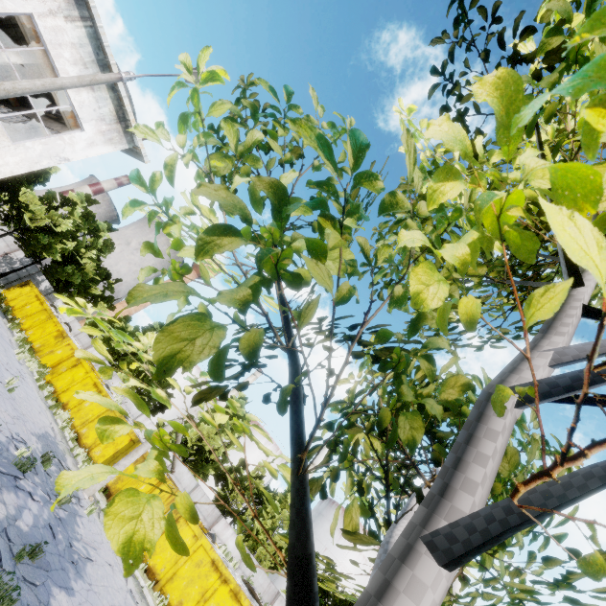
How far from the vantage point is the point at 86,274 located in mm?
33222

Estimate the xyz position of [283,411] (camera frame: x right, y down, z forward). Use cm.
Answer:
(-8, 47, 132)

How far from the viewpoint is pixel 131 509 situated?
36.6 inches

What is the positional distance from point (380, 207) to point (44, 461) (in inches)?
621

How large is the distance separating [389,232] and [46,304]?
33583 mm

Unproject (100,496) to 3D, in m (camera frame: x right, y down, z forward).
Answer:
(-10.25, 9.75, 15.54)

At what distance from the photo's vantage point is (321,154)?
1.27 meters

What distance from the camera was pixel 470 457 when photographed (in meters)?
1.45

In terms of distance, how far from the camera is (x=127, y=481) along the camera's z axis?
16.6m

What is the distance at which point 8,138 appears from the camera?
1173 cm

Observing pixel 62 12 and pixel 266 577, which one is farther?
pixel 266 577

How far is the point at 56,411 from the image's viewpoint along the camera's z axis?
1781 centimetres

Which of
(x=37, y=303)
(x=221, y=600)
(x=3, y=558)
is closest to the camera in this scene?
(x=3, y=558)

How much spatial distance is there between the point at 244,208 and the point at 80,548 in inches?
543

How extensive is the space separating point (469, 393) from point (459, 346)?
1326 mm

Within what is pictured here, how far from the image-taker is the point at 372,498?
321 centimetres

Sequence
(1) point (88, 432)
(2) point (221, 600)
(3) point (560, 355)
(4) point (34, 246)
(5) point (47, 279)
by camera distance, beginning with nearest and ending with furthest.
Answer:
(3) point (560, 355) < (2) point (221, 600) < (1) point (88, 432) < (4) point (34, 246) < (5) point (47, 279)

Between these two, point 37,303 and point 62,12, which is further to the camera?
point 37,303

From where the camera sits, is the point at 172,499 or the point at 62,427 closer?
the point at 62,427

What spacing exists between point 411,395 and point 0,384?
725 inches

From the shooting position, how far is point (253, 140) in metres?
1.51

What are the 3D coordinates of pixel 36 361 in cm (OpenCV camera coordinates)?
(-1901, 413, 2198)

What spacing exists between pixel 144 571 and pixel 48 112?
81.8 ft
